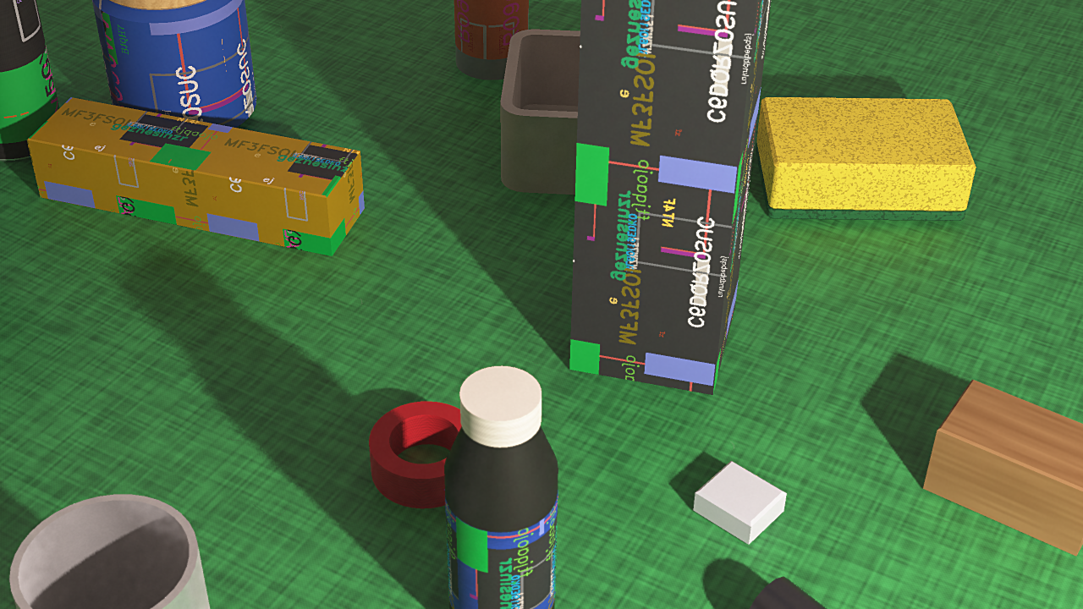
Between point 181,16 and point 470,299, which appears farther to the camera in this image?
point 181,16

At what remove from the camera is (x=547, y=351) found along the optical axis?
0.777 m

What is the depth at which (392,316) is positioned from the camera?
0.797 m

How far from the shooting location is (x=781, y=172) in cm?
84.6

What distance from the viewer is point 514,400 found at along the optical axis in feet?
1.847

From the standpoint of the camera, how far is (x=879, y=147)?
85.8 centimetres

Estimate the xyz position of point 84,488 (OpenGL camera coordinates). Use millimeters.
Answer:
(-207, -83, -700)

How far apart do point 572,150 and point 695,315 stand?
176 mm

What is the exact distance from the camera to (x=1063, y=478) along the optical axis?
65.8 centimetres

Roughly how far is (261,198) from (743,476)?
0.305 metres

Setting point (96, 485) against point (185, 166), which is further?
point (185, 166)

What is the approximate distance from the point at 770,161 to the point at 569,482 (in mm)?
250

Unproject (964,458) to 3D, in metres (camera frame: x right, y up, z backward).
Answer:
(0.187, -0.068, -0.681)

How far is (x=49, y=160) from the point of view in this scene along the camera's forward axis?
0.854 metres

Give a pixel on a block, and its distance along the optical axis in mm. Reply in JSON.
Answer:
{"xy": [739, 502], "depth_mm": 679}

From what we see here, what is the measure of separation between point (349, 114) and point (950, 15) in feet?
1.372

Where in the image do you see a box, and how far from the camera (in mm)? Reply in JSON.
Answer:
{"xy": [199, 175], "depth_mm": 827}

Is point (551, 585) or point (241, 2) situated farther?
point (241, 2)

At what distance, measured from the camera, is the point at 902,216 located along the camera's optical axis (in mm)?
865
